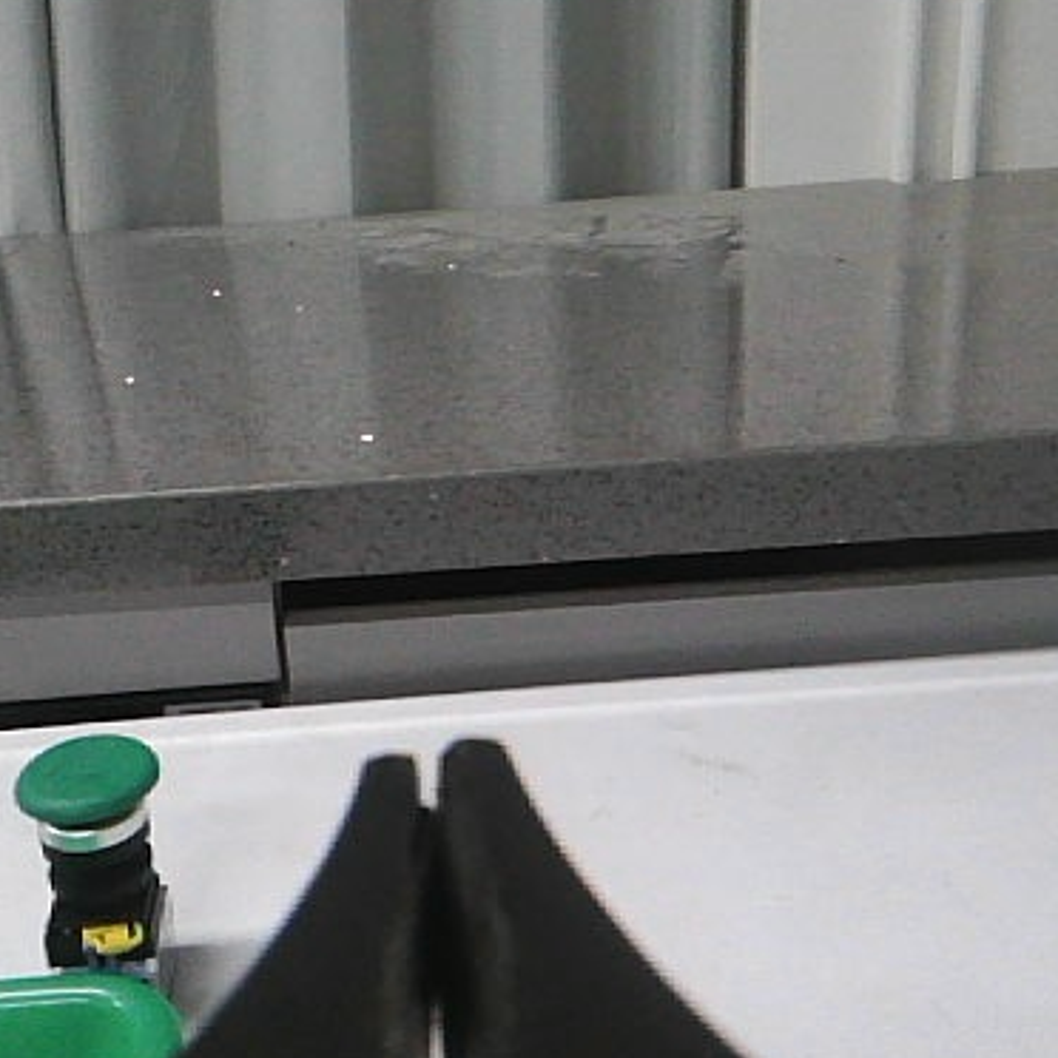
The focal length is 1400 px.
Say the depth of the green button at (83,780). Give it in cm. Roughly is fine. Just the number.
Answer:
38
